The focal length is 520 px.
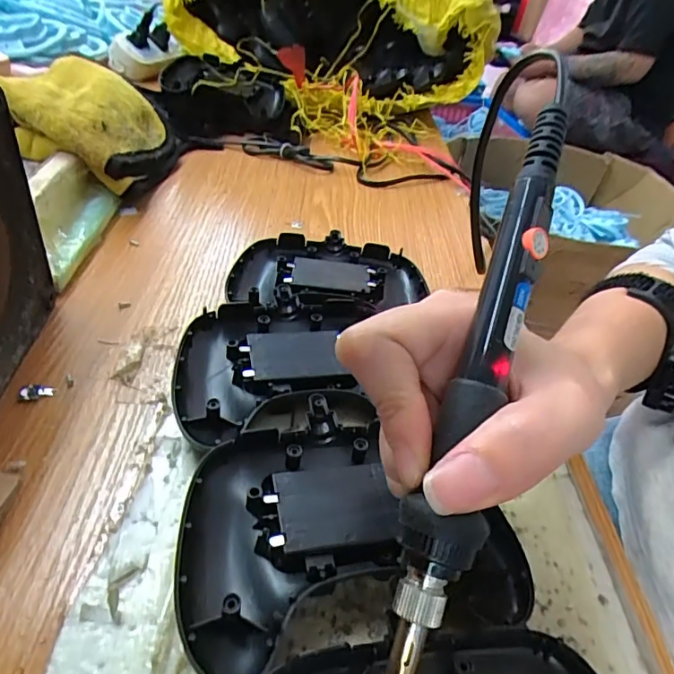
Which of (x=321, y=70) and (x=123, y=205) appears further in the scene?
(x=321, y=70)

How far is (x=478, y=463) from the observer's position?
128mm

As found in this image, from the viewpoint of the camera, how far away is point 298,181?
49.5cm

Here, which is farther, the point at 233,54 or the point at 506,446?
the point at 233,54

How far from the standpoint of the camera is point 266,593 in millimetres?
182

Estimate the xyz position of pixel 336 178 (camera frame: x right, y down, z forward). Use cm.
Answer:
(0.0, -15.5, 51.2)

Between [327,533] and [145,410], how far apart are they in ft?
0.365

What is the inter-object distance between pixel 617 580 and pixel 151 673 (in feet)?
0.579

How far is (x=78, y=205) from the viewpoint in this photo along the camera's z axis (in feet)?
1.177

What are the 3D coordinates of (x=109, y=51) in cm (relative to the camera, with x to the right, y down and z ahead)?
(-28.5, -35.9, 65.6)

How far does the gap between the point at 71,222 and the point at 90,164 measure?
0.190ft

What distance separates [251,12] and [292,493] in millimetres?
584

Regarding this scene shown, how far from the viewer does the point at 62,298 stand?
1.012ft

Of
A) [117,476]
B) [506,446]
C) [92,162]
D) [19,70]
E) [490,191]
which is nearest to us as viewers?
[506,446]

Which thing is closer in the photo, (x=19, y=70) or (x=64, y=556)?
(x=64, y=556)

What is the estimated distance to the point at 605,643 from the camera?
189 mm

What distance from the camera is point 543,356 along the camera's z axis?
167mm

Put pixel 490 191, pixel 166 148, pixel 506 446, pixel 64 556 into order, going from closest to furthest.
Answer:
pixel 506 446 → pixel 64 556 → pixel 166 148 → pixel 490 191

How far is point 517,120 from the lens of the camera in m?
2.081

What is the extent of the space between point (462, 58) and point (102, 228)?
1.579ft

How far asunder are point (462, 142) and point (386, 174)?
1.131m

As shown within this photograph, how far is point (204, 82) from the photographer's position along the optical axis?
1.789 feet

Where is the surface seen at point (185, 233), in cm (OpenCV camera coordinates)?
(-11.3, -7.7, 39.0)
